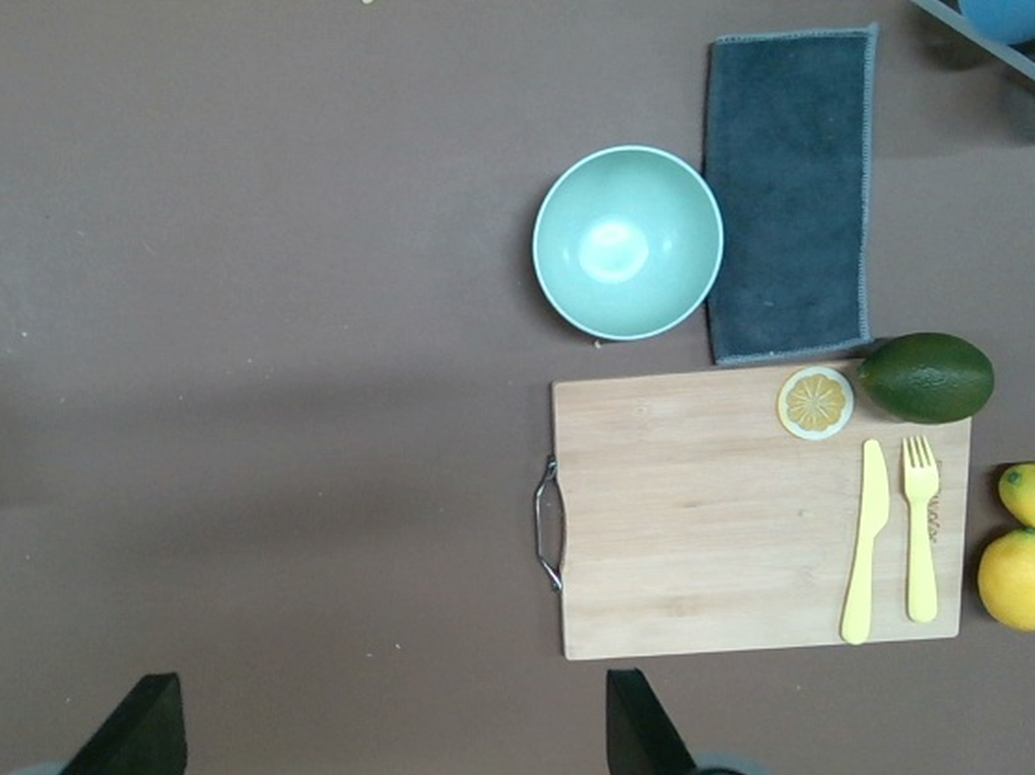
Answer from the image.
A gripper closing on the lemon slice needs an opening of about 5.8 centimetres.
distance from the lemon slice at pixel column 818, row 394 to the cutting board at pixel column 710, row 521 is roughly 13.0 centimetres
